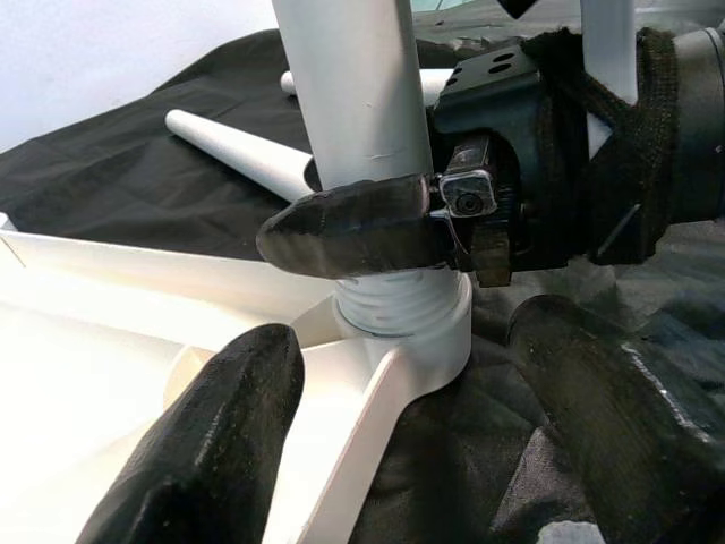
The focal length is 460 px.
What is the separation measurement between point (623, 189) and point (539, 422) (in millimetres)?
99

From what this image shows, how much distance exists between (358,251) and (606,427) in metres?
0.07

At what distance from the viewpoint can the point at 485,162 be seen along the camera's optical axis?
10.2 centimetres

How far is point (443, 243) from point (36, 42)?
0.63m

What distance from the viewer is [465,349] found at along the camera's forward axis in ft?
0.60

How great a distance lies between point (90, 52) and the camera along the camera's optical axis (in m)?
0.57

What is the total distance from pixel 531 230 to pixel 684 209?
0.114 ft

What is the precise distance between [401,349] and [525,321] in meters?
0.07

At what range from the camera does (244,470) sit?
0.07 m

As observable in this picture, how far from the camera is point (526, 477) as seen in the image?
0.507 feet

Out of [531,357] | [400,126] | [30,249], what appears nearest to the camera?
[531,357]

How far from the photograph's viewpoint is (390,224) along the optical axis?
113 millimetres

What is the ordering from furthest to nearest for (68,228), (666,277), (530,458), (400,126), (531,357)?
(68,228) → (666,277) → (530,458) → (400,126) → (531,357)

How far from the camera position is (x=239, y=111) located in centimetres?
44.5

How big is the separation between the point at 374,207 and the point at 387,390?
72 millimetres

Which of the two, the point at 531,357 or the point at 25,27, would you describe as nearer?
the point at 531,357

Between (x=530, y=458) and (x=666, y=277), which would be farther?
(x=666, y=277)

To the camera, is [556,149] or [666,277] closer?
[556,149]

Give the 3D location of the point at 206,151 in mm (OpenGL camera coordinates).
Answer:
(-134, 102, -383)

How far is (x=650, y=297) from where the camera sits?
0.20 m

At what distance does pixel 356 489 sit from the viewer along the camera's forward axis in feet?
0.49

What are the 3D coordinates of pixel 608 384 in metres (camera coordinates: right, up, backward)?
(0.036, -0.017, -0.068)

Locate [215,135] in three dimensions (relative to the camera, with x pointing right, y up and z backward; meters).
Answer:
(-0.121, 0.110, -0.366)
